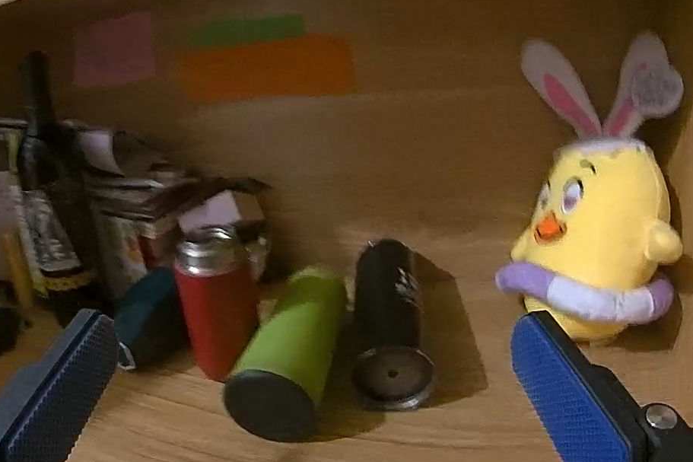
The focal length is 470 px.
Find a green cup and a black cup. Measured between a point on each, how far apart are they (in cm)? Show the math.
Green cup: at (287, 357), depth ≈ 30.9 cm
Black cup: at (389, 304), depth ≈ 36.2 cm
Offset in the image plane ≈ 8.2 cm
Depth offset = 36.2 - 30.9 = 5.3 cm
Distance = √(offset in the image plane² + depth offset²) = √(8.2² + 5.3²) = 9.8 cm
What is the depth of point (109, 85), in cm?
58.2
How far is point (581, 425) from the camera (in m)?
0.072
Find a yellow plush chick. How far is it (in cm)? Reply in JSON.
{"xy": [600, 243], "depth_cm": 31.2}
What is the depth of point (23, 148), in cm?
41.4
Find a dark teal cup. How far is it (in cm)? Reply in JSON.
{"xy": [145, 317], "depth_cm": 38.5}
